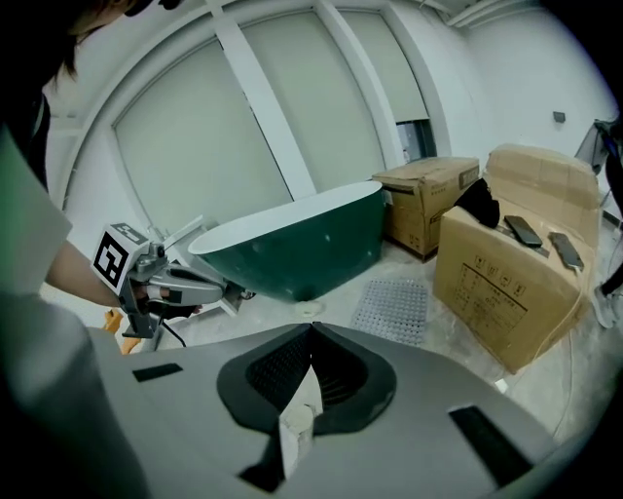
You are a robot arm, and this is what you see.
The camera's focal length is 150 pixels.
the surface at (x=280, y=169)–the surface at (x=217, y=193) distance ... 0.651 meters
the surface at (x=227, y=149)–the surface at (x=354, y=227) distance ... 1.272 meters
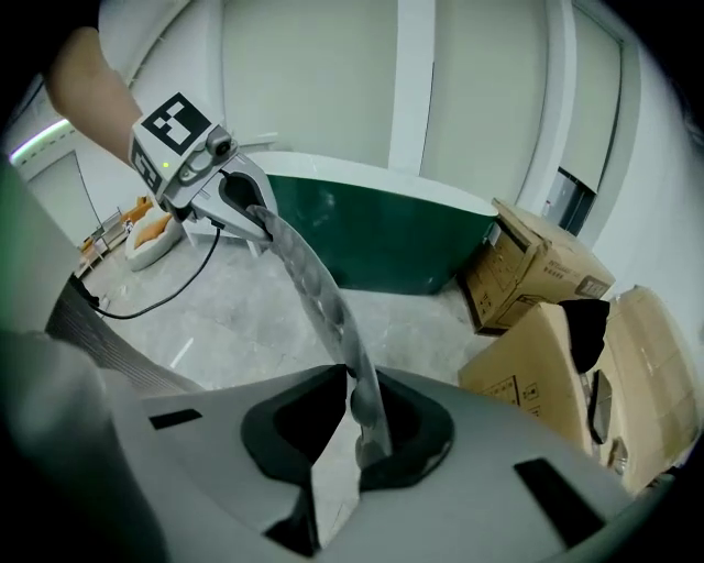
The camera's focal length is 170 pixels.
the surface at (x=380, y=138)–the surface at (x=237, y=264) distance ... 1.362 meters
the surface at (x=369, y=262)–the surface at (x=383, y=223) distance ... 0.202 meters
